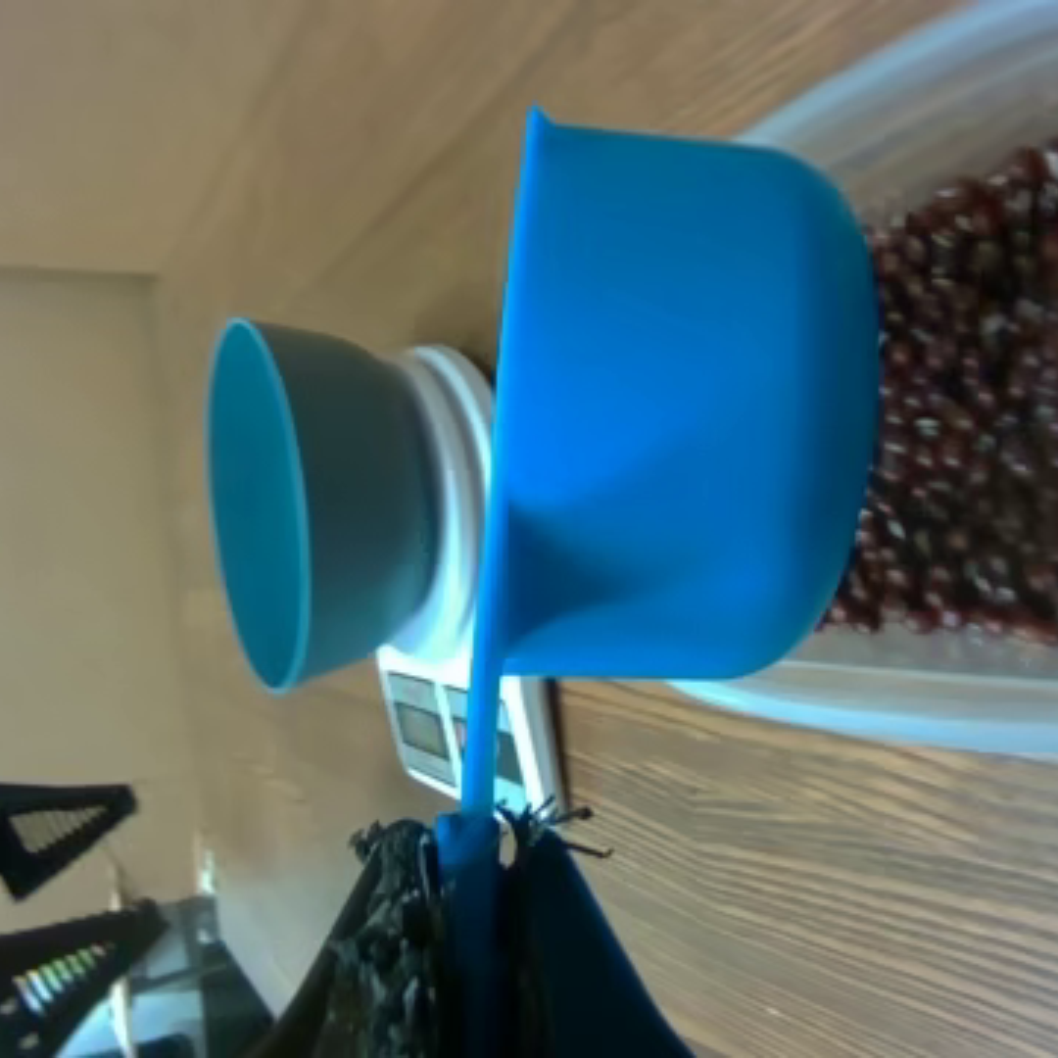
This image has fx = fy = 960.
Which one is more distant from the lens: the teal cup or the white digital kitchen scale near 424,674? That's the white digital kitchen scale.
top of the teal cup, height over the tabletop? It reaches 106 mm.
